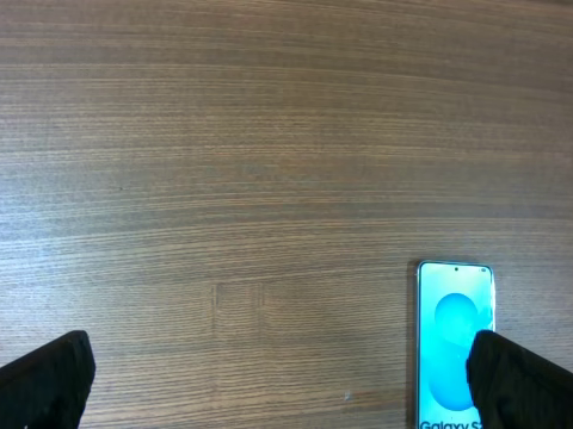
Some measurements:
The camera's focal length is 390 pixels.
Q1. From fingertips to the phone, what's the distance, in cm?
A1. 28.1 cm.

